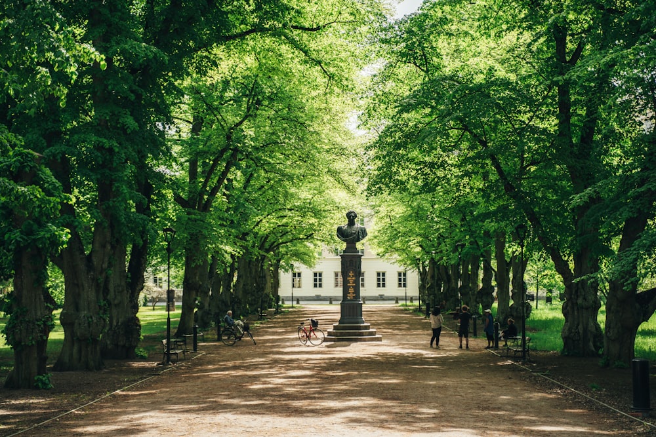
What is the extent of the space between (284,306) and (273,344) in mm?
43070

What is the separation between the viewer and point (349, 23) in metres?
22.5

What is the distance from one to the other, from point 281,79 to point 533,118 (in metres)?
9.40

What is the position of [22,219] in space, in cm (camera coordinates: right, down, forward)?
(-636, 1, 1459)

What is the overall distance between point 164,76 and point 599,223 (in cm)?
1181

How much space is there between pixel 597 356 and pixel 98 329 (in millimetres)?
14575

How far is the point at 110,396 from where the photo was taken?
46.2 feet

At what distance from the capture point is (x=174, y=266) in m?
43.1

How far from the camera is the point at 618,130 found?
1892 cm

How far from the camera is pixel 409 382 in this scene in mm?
15688

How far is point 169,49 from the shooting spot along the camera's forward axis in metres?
18.2

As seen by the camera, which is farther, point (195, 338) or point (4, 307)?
point (195, 338)

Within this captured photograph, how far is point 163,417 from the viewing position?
37.3ft

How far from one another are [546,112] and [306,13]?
7.82m

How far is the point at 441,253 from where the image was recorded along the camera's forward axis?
38875 millimetres

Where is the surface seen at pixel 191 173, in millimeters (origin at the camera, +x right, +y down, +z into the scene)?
(-5520, -1800, 28281)

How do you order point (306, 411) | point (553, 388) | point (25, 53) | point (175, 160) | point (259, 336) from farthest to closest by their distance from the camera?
point (259, 336) > point (175, 160) > point (553, 388) > point (306, 411) > point (25, 53)

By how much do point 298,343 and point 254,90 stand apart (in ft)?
32.0

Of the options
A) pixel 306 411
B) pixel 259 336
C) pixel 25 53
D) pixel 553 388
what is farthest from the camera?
pixel 259 336

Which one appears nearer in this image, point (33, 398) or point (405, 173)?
point (33, 398)

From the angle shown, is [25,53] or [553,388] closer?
[25,53]

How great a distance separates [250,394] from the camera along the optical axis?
14.0 metres

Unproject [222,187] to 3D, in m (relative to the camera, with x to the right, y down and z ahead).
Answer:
(-4.56, -1.36, 30.16)
